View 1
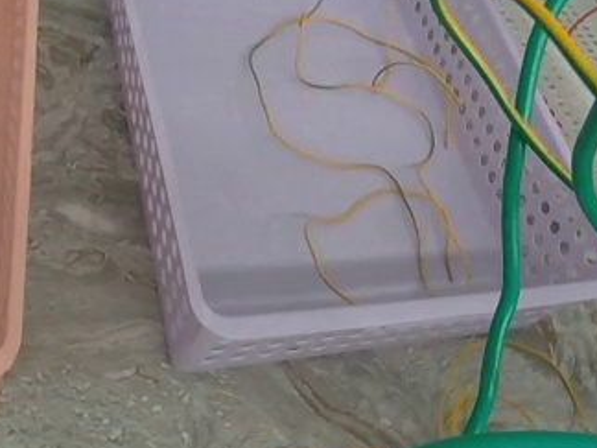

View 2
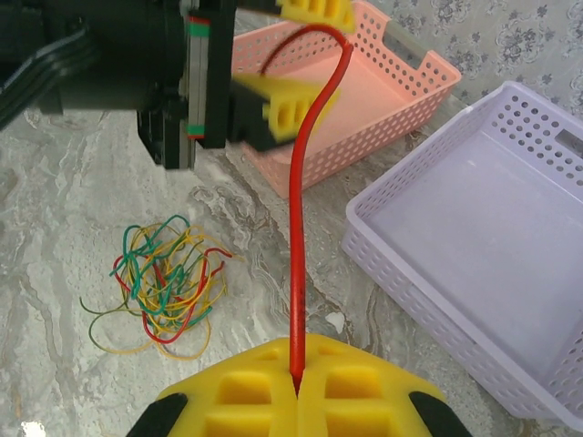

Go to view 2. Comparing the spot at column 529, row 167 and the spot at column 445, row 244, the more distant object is the spot at column 529, row 167.
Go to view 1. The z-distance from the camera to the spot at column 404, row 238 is 0.463 m.
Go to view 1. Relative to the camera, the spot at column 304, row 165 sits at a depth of 0.465 m.
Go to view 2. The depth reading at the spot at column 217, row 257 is 0.386 m.
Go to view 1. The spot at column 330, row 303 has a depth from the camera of 0.418 m.
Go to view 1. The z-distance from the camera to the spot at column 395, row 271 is 0.446 m.
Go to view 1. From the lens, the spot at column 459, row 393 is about 0.420 m away.
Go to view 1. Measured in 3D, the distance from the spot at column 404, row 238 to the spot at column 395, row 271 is 0.027 m.
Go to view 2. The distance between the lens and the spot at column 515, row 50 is 0.496 m.
